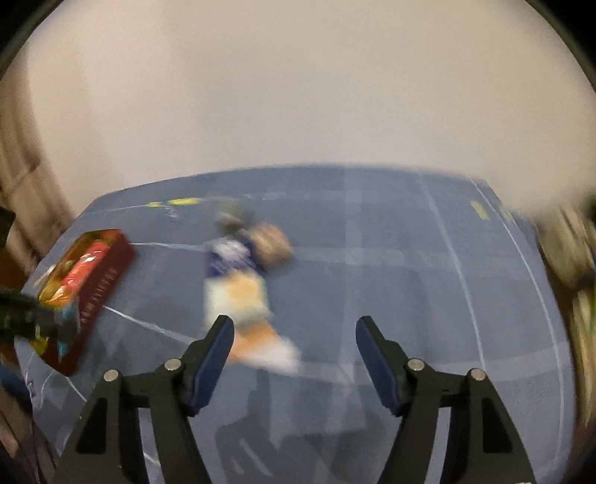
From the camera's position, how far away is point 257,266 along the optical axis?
0.23 m

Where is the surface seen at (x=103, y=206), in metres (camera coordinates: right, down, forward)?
(-0.594, -0.160, 0.523)

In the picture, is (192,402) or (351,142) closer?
(192,402)

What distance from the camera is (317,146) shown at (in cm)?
39.5

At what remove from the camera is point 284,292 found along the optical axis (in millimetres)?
220

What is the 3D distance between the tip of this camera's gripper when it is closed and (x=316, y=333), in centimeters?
6.4

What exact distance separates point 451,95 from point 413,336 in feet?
1.30

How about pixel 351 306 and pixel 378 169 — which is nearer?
pixel 351 306

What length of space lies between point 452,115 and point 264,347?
458 mm

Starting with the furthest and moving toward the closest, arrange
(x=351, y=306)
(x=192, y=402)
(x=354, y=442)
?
(x=351, y=306) → (x=354, y=442) → (x=192, y=402)

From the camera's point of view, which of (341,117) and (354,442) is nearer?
(354,442)

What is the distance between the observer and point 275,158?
0.43 m

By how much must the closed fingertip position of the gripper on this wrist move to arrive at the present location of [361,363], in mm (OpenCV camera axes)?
(52, 46, 30)

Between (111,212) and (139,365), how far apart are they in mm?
500

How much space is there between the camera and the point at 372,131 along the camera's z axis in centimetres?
34.8

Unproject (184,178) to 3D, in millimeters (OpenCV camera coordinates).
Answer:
(-268, -195, 496)

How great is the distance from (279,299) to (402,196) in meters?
0.24

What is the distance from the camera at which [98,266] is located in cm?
22.7

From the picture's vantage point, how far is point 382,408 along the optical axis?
130 mm

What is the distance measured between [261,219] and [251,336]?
17.3 centimetres

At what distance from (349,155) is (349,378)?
1.233ft

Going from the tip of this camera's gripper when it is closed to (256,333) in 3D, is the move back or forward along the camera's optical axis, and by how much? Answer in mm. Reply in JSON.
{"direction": "forward", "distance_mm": 63}

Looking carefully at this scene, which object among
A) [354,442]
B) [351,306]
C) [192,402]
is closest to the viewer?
[192,402]

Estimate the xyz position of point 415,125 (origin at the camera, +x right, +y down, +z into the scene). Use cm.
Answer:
(21.6, -23.4, 31.3)

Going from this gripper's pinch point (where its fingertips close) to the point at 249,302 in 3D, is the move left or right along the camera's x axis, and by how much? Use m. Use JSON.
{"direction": "left", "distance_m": 0.040}

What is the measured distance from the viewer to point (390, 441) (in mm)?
110

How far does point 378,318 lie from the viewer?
0.606ft
